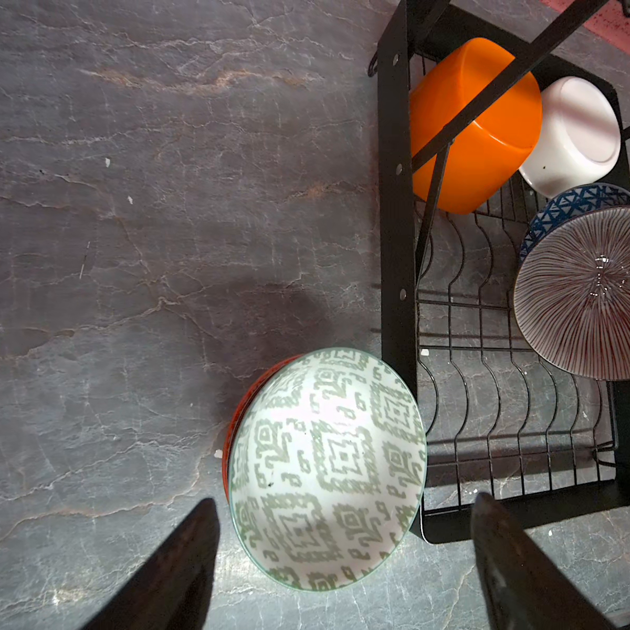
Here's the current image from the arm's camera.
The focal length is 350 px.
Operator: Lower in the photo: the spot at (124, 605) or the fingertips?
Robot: the spot at (124, 605)
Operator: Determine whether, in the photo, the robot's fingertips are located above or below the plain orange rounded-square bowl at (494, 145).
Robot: below
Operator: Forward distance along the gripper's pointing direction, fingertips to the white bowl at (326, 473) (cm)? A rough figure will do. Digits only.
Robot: 9
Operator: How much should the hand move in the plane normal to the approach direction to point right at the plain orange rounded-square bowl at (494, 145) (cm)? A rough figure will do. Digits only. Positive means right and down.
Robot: [11, -7]
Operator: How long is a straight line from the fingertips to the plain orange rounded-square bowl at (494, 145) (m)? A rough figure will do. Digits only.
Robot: 0.26
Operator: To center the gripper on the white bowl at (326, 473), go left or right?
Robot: left
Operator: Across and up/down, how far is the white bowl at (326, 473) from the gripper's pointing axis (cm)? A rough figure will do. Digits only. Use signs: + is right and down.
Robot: [-1, 10]
